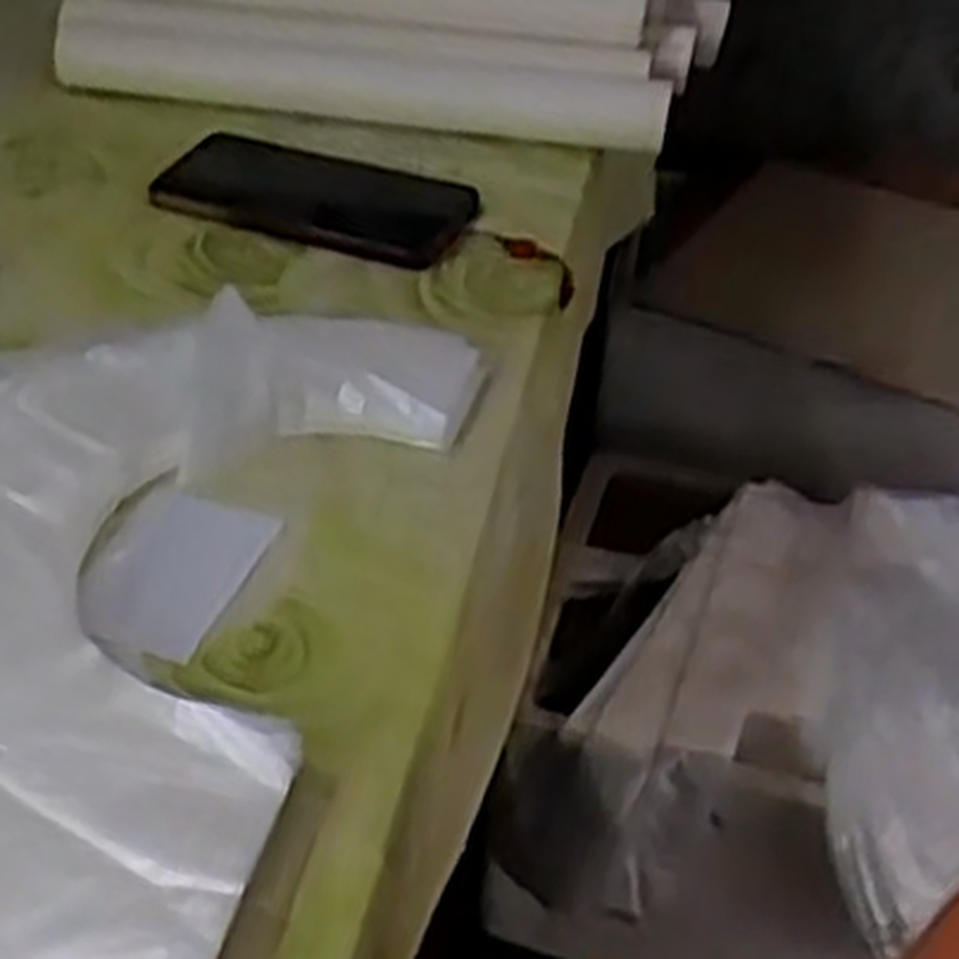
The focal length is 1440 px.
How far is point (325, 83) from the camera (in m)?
0.82
